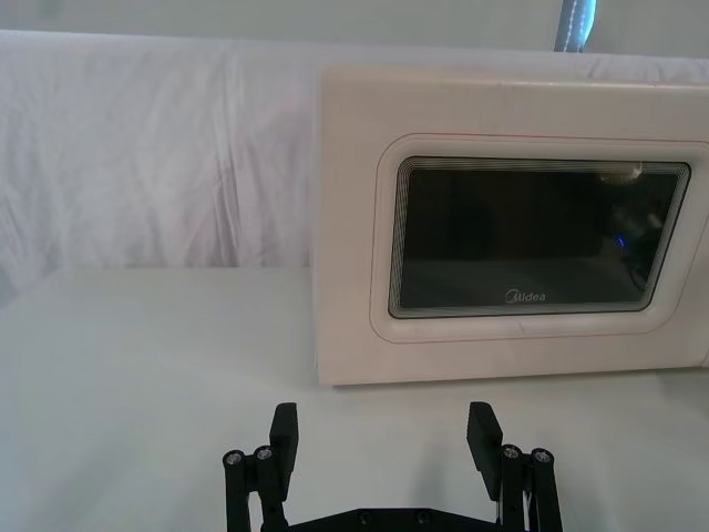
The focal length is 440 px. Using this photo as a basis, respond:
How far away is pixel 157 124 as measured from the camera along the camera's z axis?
1.991 ft

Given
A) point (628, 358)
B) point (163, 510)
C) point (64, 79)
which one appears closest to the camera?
point (163, 510)

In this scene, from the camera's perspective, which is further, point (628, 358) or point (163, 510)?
point (628, 358)

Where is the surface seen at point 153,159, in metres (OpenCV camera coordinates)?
(-0.291, -0.153, 0.621)

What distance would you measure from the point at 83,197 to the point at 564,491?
0.680m

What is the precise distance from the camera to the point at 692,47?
90.2 cm

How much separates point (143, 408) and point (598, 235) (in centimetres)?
38.7

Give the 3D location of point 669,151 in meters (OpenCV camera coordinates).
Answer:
(0.226, -0.084, 0.314)

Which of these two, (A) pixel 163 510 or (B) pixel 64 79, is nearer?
(A) pixel 163 510

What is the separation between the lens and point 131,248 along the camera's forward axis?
662mm

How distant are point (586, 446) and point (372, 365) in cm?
16.8

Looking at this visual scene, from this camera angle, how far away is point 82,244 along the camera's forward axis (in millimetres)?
652

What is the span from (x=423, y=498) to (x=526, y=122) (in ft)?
0.835

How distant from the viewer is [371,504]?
0.899ft

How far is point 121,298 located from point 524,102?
0.481 m

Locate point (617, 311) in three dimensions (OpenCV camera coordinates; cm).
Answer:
(22.2, 3.9, 37.1)

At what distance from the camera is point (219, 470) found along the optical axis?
29.6 centimetres

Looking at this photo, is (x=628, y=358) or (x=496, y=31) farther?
(x=496, y=31)

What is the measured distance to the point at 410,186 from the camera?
0.300 metres

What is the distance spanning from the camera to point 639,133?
30.6 centimetres

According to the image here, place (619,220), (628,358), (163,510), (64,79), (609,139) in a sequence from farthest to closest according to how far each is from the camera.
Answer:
(64,79), (628,358), (619,220), (609,139), (163,510)

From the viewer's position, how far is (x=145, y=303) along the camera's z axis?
20.31 inches

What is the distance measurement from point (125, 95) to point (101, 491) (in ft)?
1.681
